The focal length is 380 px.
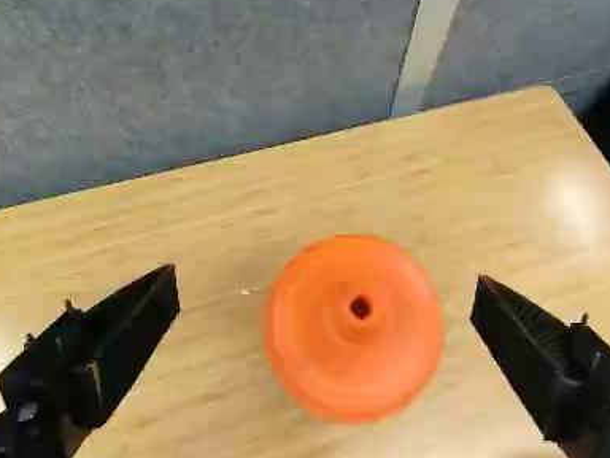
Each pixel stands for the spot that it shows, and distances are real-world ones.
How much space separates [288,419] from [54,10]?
0.337 meters

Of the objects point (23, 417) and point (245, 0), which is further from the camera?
point (245, 0)

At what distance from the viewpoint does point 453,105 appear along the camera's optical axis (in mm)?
421

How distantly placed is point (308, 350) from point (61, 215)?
34.8 cm

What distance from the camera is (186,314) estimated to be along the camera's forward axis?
1.129 ft

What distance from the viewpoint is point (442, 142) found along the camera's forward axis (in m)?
0.403

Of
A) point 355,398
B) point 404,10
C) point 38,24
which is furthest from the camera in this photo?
point 404,10

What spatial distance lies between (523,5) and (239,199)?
13.43 inches

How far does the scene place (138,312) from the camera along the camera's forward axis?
0.152m

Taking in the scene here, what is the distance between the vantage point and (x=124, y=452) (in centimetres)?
30.8

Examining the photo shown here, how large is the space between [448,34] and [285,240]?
0.260m

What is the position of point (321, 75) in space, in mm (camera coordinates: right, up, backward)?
(17, 152, -363)

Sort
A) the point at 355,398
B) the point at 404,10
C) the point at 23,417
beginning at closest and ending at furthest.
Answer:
the point at 23,417 < the point at 355,398 < the point at 404,10

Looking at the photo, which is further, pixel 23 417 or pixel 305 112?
pixel 305 112

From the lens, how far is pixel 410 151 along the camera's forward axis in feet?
1.309

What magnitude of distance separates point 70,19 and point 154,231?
18.8 centimetres

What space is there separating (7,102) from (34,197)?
0.145 metres

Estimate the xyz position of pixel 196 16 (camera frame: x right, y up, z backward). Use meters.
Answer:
(-0.082, 0.159, -0.275)

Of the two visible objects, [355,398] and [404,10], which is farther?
[404,10]

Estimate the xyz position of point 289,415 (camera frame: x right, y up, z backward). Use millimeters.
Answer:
(-11, -145, -312)

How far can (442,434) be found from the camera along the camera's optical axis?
303mm

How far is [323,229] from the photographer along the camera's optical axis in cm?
36.8

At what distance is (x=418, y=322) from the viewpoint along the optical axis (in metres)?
0.139
